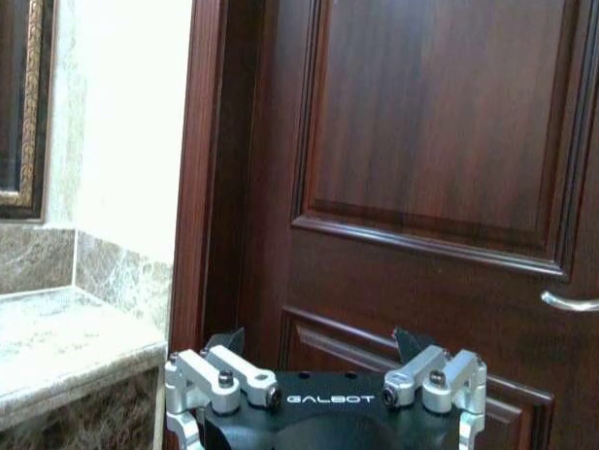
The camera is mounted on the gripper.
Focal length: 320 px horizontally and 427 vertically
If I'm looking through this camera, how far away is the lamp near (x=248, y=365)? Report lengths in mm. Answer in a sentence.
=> This image doesn't seem to have a lamp in it.
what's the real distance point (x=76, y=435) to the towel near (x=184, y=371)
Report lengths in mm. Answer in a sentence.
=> This photo doesn't show any towel.
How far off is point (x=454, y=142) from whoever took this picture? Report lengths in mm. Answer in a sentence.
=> In camera coordinates, point (x=454, y=142) has a depth of 499mm.
